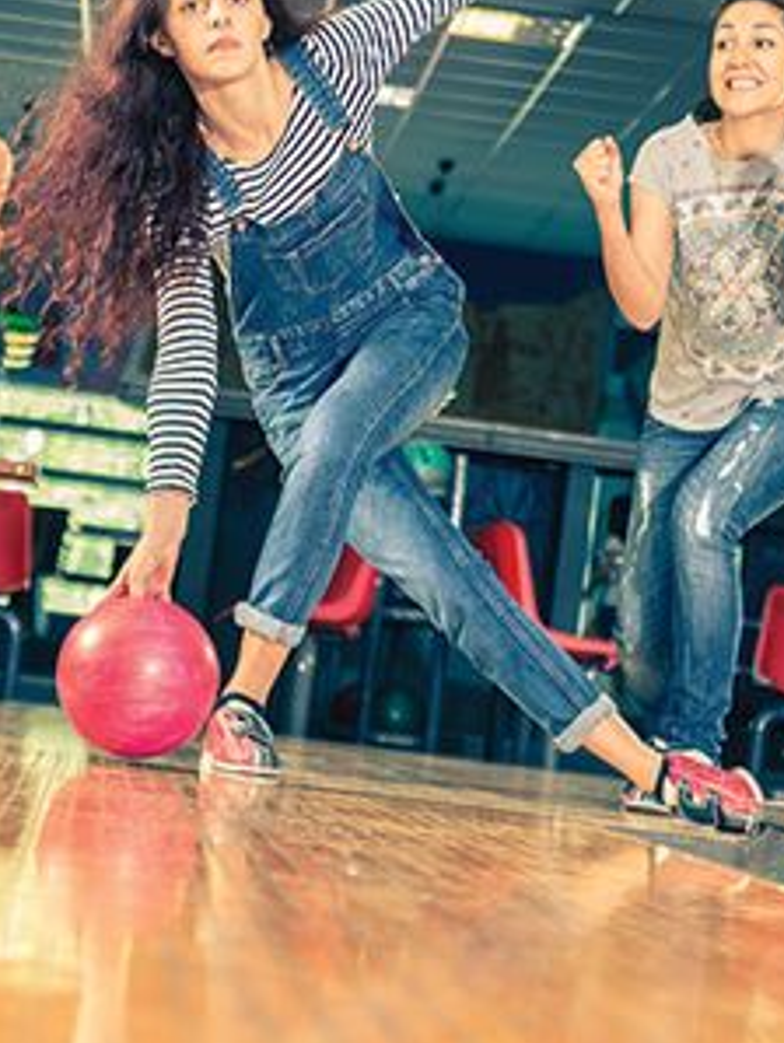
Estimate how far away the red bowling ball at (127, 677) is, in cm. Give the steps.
Edge pixels: (137, 596), (137, 760)
True size ≈ 21.1 cm
Apparent size = 760 − 596 = 164 px
Focal length ≈ 2180 px
Distance from the camera = focal length × true size ÷ apparent size = 2180 × 21.1 ÷ 164 = 280.5 cm
